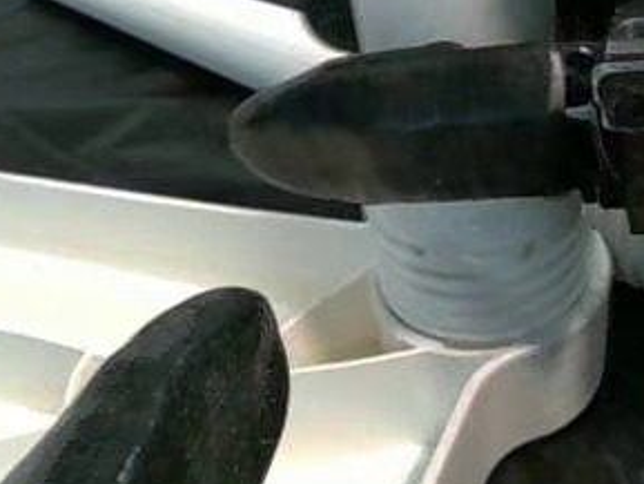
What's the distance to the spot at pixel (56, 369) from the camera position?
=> 0.239 m
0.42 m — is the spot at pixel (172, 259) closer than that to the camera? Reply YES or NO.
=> YES
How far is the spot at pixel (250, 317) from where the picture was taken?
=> 0.098 m
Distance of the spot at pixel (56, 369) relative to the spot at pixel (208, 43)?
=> 0.154 m
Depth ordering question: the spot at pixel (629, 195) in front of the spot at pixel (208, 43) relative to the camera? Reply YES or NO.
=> YES
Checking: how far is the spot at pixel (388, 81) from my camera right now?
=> 0.147 m
